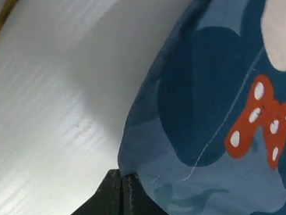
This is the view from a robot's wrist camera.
Prompt: On which side, left or right, of the fingers is the placemat seen at <241, 105>?
Response: right

Prompt: Along the approach direction, how far must the gripper still advance to reach the placemat seen at <241, 105> (centimeters)?
Response: around 5.9 cm

